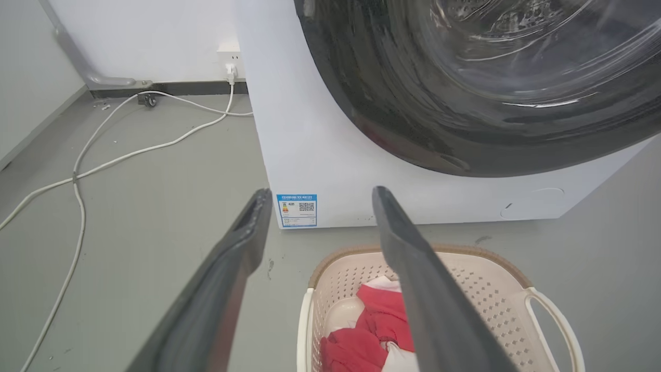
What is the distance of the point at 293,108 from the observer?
0.296 meters

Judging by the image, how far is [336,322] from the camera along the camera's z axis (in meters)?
0.425

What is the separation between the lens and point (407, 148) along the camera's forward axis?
1.019 ft

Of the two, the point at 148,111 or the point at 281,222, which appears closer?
the point at 281,222

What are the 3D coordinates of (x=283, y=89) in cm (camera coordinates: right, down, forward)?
(-5.1, -10.6, 27.5)

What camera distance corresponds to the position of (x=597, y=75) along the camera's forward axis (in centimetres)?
26.7

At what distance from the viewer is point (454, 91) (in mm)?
275

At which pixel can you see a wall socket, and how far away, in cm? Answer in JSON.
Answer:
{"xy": [230, 58], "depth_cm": 85.2}

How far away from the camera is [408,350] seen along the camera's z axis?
35.7 cm

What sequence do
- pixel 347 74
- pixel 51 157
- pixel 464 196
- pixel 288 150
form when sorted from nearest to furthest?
1. pixel 347 74
2. pixel 288 150
3. pixel 464 196
4. pixel 51 157

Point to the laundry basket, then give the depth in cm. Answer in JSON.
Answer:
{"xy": [496, 287], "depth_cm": 37.2}

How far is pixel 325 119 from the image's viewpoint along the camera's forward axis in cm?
30.8

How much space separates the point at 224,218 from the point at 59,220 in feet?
1.331

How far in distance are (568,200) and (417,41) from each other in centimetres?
49.4

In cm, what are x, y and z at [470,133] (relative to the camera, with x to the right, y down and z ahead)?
(16.5, -6.2, 29.8)

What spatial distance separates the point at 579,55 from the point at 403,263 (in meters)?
0.368

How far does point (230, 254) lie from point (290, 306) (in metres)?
0.436

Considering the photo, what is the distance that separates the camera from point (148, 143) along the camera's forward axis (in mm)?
761
